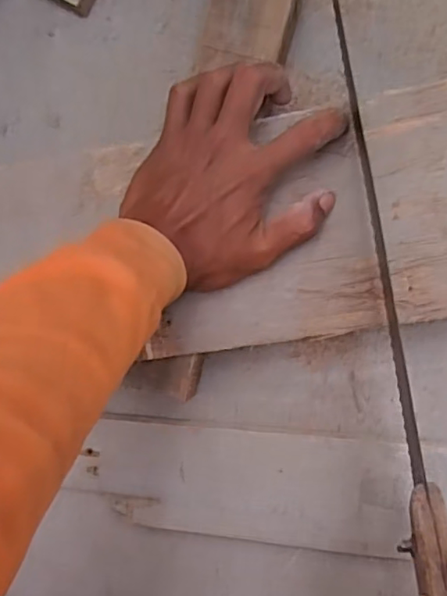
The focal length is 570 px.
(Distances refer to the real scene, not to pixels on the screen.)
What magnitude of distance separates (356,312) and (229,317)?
0.085 meters

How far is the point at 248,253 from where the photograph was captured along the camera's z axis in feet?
1.179

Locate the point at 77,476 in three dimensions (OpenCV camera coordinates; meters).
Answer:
(-0.113, 0.138, 0.435)

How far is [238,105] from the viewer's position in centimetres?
34.9

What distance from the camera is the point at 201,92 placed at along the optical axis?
353 millimetres

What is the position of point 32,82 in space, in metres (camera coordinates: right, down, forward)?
(-0.146, -0.164, 0.462)

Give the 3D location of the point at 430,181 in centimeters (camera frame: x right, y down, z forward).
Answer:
(13.2, -7.3, 36.7)

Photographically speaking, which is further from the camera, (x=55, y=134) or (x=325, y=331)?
(x=55, y=134)

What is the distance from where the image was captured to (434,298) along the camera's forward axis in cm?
36.4

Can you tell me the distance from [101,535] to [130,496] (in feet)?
0.148

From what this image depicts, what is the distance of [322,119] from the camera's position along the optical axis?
1.122ft

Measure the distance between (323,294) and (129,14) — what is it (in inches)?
10.17

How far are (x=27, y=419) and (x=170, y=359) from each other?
0.671 feet

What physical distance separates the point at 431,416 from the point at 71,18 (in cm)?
40.2

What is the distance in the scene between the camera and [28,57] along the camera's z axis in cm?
46.2

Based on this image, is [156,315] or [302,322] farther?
[302,322]

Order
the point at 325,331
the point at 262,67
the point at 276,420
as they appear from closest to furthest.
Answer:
the point at 262,67
the point at 325,331
the point at 276,420

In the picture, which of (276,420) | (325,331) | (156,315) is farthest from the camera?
(276,420)

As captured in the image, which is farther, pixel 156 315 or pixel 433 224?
pixel 433 224

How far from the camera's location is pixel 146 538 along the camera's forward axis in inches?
16.92

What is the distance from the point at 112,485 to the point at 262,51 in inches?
12.86

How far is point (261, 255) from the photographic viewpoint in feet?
1.182

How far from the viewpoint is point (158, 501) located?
1.375ft
